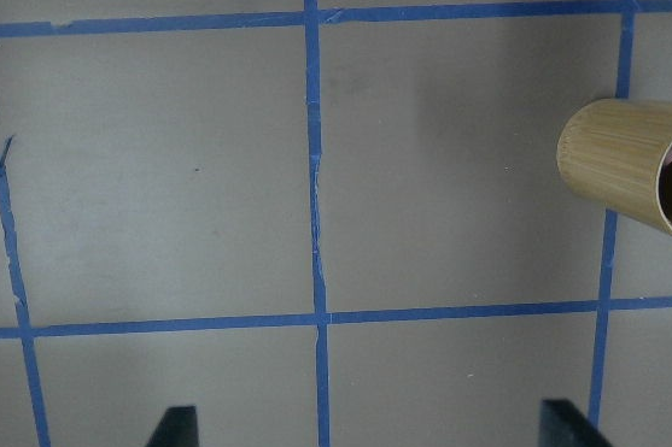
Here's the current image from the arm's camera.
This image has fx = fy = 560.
Tell me how much farther the gripper must advance to line up with the cylinder @ (614,146). Use mm.
Answer:
About 214 mm.
Tell me the horizontal and vertical moves to align the end effector with the cylinder @ (614,146). Use mm.
Answer:
176 mm to the right; 77 mm up.
